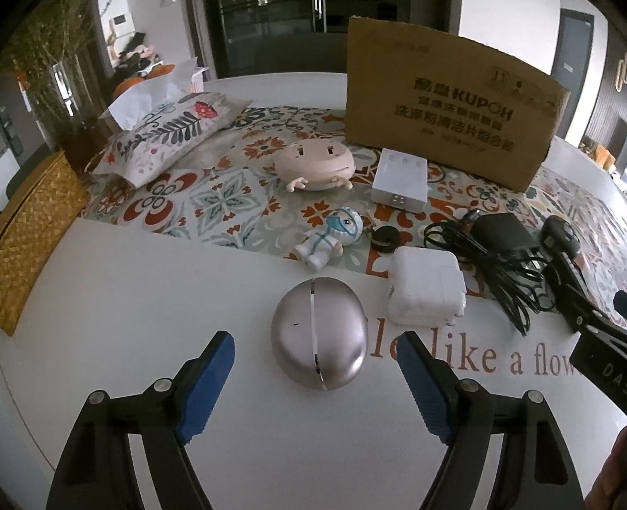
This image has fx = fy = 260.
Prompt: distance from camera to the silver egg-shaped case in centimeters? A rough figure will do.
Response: about 12 cm

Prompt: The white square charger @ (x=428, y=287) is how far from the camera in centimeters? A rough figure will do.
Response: about 13 cm

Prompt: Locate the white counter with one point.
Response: (x=151, y=283)

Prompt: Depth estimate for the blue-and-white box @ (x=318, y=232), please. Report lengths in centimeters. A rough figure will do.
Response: I don't see a blue-and-white box.

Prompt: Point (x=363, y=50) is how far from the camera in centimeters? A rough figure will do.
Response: about 18 cm

